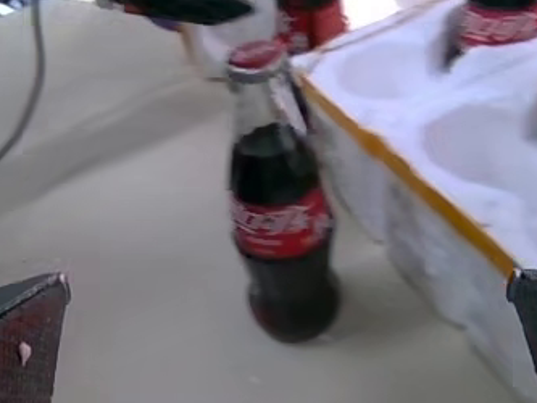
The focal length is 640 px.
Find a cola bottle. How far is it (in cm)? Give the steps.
Pixel: (284, 224)
Edge pixels: (231, 196), (321, 188)
Size in the image = √((321 - 231)² + (196 - 188)²) = 90 px
Real size ≈ 4.4 cm
Distance = focal length × real size / size in the image = 640 × 4.4 / 90 = 31.3 cm
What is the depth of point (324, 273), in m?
0.344
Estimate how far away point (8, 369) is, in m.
0.076
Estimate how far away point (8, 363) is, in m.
0.076
